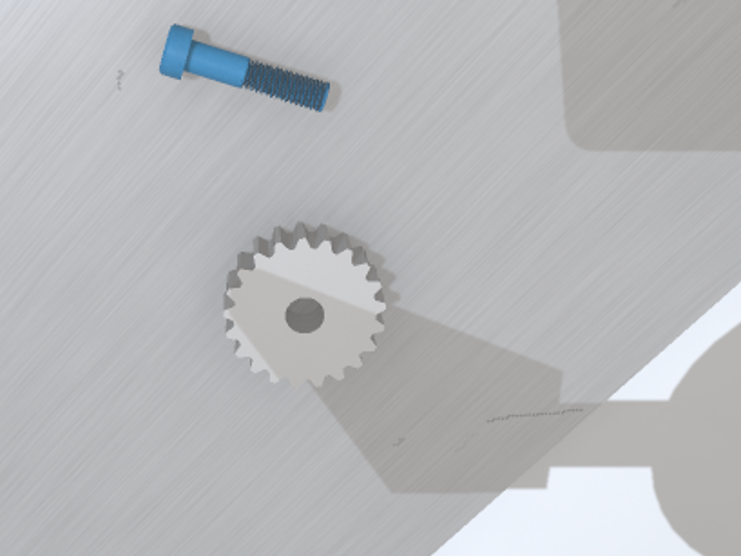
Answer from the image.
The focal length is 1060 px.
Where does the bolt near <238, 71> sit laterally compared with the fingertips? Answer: 1.2 centimetres left
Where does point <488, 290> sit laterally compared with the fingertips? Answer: 3.9 centimetres right
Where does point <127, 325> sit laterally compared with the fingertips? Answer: 3.5 centimetres left
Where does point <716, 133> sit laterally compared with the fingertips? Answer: 8.1 centimetres right
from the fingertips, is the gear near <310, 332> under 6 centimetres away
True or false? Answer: false
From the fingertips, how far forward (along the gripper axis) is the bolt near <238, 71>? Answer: approximately 9.4 centimetres
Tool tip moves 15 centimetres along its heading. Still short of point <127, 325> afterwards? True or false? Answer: false
